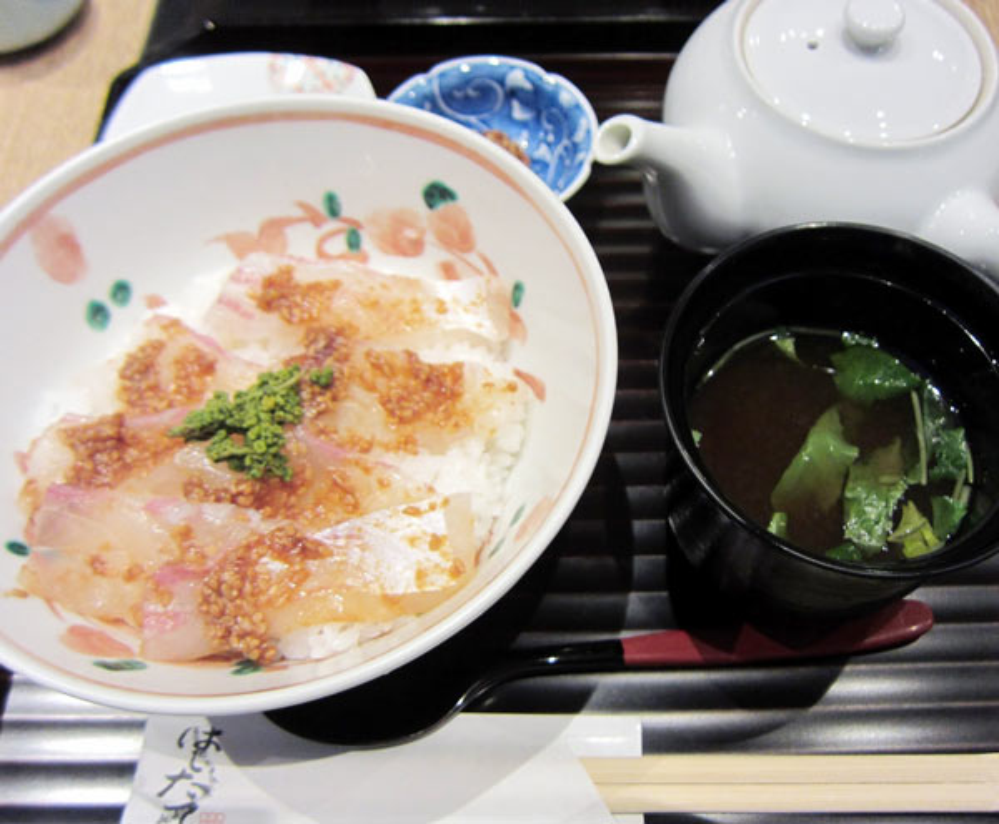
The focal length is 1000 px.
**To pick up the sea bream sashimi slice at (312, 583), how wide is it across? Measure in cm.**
3.2 cm

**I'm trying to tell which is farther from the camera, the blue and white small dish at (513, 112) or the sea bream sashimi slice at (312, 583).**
the blue and white small dish

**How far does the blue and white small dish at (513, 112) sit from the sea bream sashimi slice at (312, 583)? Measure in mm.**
217 mm

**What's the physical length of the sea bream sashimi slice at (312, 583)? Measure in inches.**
3.4 in

